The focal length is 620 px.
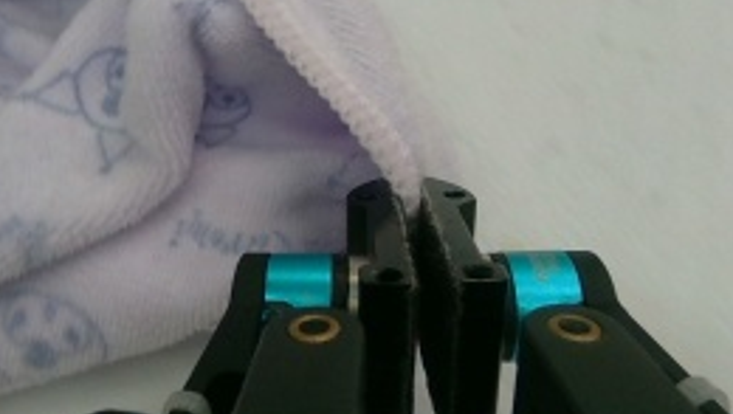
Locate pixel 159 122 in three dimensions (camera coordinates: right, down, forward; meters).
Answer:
(-0.039, -0.016, 0.113)

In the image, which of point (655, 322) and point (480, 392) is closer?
point (480, 392)

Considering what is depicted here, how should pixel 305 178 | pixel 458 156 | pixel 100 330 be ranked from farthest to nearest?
1. pixel 458 156
2. pixel 305 178
3. pixel 100 330

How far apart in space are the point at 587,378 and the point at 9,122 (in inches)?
4.48

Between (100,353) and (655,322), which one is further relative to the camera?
(655,322)

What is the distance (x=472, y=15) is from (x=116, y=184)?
0.383ft

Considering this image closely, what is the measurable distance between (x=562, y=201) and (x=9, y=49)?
14.1 cm

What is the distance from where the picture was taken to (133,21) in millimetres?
119

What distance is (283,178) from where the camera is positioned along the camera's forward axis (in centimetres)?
12.8

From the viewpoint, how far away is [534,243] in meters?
0.143

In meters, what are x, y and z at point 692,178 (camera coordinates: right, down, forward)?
(0.079, -0.007, 0.152)

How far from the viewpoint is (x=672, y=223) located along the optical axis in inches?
5.74

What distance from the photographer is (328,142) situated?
0.131 metres

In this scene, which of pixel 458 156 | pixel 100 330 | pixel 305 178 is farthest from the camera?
pixel 458 156

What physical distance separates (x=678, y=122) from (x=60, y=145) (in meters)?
0.147

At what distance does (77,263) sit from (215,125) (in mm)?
42

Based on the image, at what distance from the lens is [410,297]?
78 millimetres

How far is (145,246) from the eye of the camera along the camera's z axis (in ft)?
0.368

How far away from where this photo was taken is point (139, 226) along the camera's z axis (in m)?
0.115

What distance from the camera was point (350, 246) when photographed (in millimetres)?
96

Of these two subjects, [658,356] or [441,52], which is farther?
[441,52]

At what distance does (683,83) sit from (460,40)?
0.199 ft

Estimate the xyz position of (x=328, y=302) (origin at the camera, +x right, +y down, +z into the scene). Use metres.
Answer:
(-0.005, 0.013, 0.082)
